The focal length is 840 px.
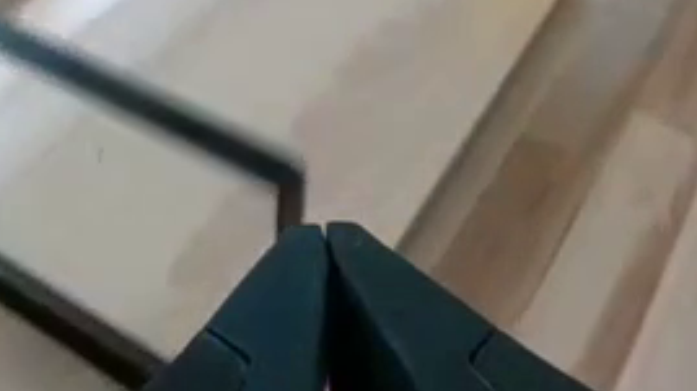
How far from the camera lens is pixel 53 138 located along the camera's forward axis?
0.365 m

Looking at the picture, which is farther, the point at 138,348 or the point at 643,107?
the point at 643,107

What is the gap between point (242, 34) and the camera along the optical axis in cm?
42.1

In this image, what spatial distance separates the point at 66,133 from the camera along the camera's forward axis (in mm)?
368

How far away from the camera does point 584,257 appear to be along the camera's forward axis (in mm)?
406

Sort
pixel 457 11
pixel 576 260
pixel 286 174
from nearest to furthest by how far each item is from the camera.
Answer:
pixel 286 174 < pixel 576 260 < pixel 457 11

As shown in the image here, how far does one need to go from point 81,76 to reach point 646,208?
309 millimetres

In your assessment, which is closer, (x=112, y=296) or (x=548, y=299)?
(x=112, y=296)

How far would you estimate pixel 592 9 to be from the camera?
1.734 ft

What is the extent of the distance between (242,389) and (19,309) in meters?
0.321

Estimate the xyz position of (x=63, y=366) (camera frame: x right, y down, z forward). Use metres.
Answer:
(-0.119, 0.071, 0.345)

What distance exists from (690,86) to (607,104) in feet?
0.175

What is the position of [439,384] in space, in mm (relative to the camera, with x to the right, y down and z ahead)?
(7, 15, 68)

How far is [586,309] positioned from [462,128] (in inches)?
3.79

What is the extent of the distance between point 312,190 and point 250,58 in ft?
0.289

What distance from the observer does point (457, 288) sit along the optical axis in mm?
389

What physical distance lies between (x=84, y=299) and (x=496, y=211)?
0.203 meters

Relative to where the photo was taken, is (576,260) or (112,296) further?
(576,260)

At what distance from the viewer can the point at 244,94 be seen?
39.3 centimetres

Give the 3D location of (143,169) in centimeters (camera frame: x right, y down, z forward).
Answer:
(-8.9, -1.1, 35.9)

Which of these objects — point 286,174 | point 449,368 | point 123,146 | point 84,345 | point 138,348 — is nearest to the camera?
point 449,368

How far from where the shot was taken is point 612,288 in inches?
15.64

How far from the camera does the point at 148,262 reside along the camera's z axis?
0.329m
